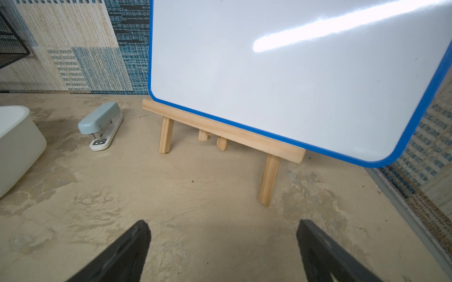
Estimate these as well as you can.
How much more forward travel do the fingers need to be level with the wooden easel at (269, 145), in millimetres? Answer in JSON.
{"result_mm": 84}
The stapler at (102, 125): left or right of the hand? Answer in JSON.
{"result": "left"}
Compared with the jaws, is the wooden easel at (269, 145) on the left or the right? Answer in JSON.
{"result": "right"}
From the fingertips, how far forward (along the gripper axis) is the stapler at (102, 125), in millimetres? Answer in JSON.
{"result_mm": 193}
